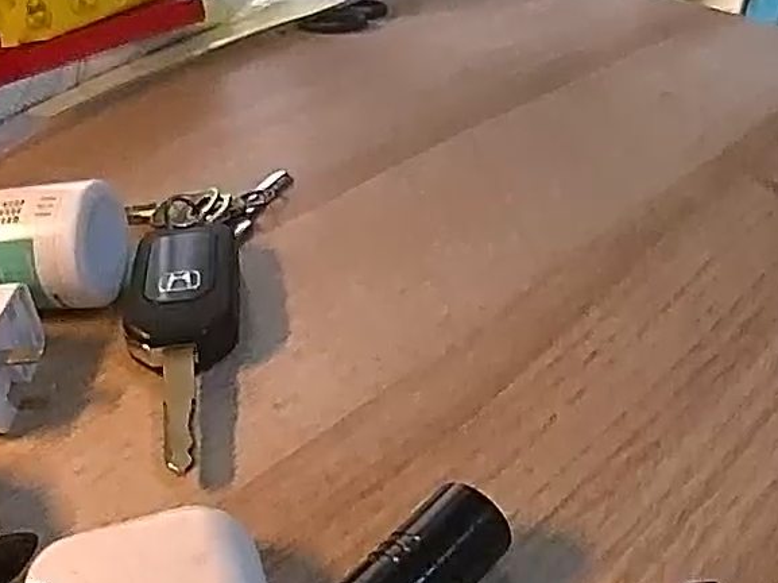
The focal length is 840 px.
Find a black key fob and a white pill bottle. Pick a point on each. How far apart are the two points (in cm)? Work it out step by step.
Black key fob: at (177, 296), depth ≈ 24.7 cm
White pill bottle: at (57, 240), depth ≈ 24.6 cm
Offset in the image plane ≈ 4.3 cm
Depth offset = 24.7 − 24.6 = 0.1 cm
Straight-line distance = √(offset in the image plane² + depth offset²) = √(4.3² + 0.1²) = 4.3 cm
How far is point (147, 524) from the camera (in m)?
0.174
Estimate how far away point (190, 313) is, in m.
0.242
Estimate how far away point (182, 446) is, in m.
0.209
